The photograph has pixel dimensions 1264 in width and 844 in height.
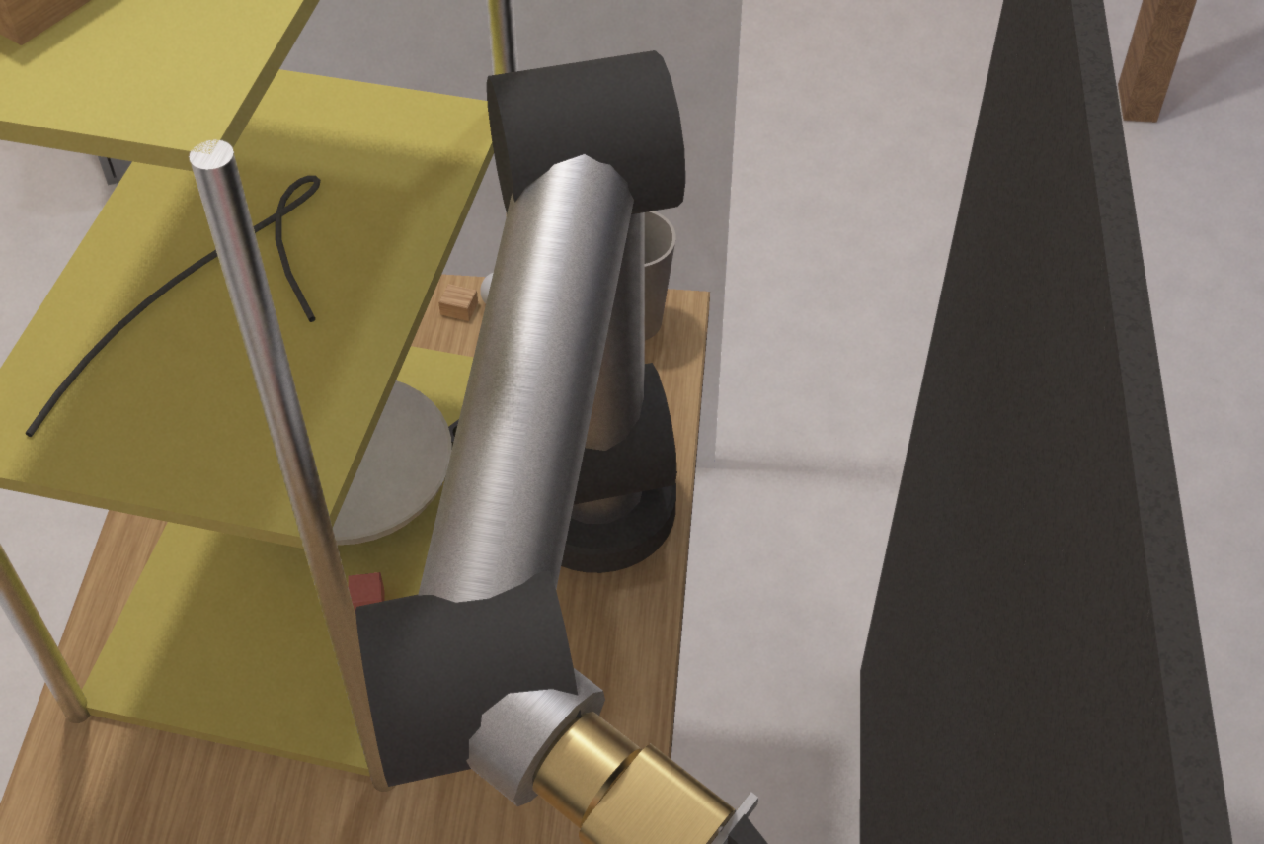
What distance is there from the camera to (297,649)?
128.8 centimetres

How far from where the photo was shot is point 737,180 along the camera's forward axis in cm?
271.3

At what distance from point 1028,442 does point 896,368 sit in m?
1.416

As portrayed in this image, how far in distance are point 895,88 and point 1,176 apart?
1580 millimetres

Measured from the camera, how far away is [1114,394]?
81.5 centimetres

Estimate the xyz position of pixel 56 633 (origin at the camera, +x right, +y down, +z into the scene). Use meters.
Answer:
(-0.783, 0.287, 2.153)

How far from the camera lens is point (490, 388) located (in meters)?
0.956

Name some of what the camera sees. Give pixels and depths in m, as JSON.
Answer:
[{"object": "block", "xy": [458, 302], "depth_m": 1.521}]

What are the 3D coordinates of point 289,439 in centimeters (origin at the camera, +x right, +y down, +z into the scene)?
(-19.1, 1.0, 88.1)

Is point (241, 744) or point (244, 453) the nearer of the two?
point (244, 453)

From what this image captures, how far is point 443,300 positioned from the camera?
152.3 cm

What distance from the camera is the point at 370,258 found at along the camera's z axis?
44.43 inches

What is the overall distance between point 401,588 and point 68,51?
0.639 metres

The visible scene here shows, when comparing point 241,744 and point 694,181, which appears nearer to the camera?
point 241,744

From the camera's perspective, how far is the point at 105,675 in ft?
4.179

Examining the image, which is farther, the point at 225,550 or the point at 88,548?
the point at 88,548

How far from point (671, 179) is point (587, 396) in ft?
0.537

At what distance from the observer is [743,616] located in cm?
216.5
